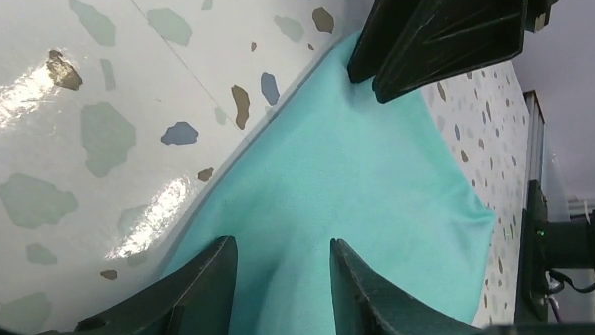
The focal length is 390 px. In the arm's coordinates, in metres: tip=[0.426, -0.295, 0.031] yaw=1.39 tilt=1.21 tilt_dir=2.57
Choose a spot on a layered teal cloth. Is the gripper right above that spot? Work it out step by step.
Layered teal cloth: at (352, 168)
Spot straight below the gripper: (255, 246)
Offset right in the image ≈ 0.069 m
Offset up in the image ≈ 0.045 m
Image right, in the arm's axes = (cos(yaw), sin(yaw)) = (cos(1.39), sin(1.39)) = (0.180, 0.984)
Image up, in the arm's axes = (-sin(yaw), cos(yaw)) = (-0.984, 0.180)
Move = offset right · image right + offset up · image up = 0.069 · (0.180, 0.984) + 0.045 · (-0.984, 0.180) = (-0.032, 0.076) m
Target = tip + move = (0.426, -0.295) + (-0.032, 0.076) = (0.394, -0.219) m
Distance to move = √((-0.032)² + 0.076²) = 0.082 m
Lined up (within 0.02 m)? 0.082 ≥ 0.02, so no
